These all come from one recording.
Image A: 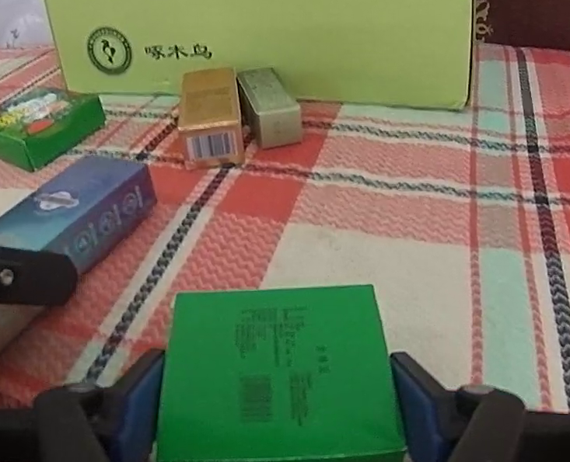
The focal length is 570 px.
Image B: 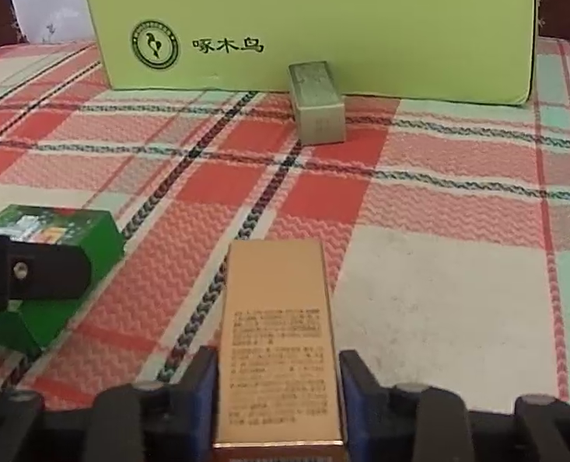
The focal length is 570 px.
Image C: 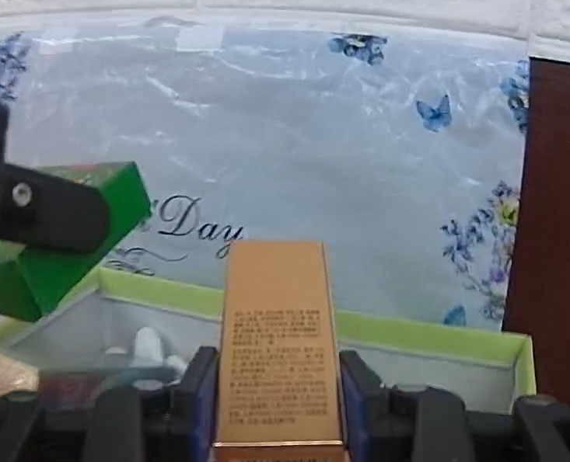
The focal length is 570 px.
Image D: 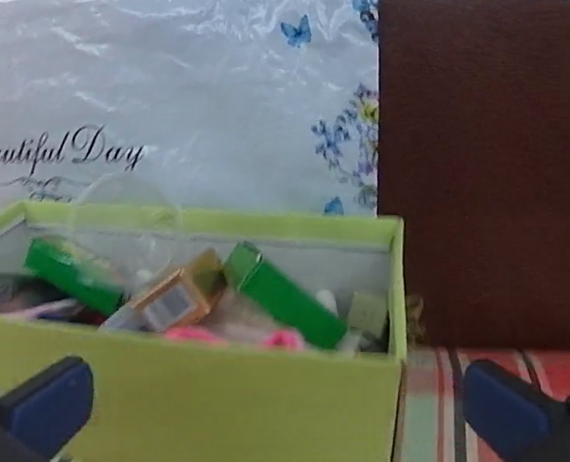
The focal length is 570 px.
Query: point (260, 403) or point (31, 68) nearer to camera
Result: point (260, 403)
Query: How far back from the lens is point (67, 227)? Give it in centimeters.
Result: roughly 40.0 cm
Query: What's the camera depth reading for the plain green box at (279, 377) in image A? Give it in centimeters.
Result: roughly 12.8 cm
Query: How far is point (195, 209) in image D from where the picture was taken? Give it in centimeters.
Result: roughly 37.8 cm
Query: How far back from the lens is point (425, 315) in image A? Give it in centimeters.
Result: roughly 19.8 cm
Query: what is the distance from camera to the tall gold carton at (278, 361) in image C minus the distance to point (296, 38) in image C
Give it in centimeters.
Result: roughly -17.9 cm
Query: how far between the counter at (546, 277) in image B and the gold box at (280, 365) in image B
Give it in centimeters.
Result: roughly 11.8 cm
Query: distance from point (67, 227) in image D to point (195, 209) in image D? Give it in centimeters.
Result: roughly 10.1 cm
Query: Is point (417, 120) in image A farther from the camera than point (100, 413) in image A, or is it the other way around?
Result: point (417, 120) in image A
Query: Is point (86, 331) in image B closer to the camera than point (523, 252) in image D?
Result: yes
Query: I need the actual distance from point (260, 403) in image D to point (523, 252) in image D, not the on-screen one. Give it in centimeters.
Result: roughly 21.8 cm
